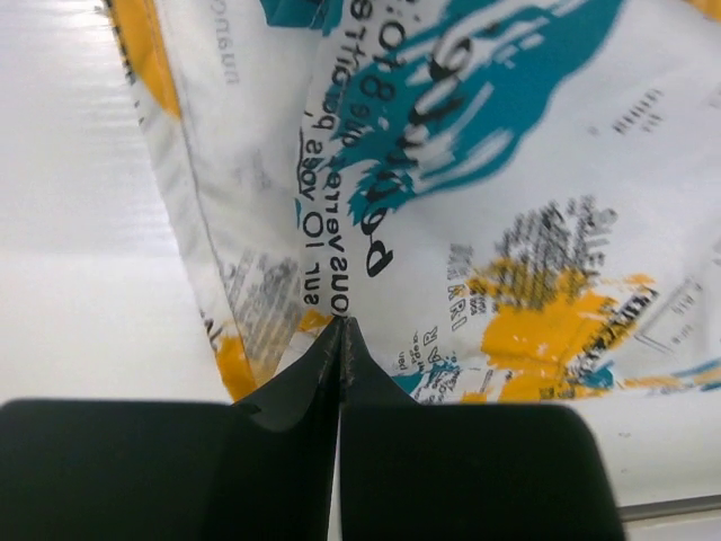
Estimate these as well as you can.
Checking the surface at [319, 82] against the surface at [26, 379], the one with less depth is the surface at [319, 82].
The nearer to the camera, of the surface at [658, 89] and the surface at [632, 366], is the surface at [658, 89].
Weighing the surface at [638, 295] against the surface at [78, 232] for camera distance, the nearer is the surface at [78, 232].
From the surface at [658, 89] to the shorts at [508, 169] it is 5 cm.
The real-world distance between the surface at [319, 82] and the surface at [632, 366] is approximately 19 cm.
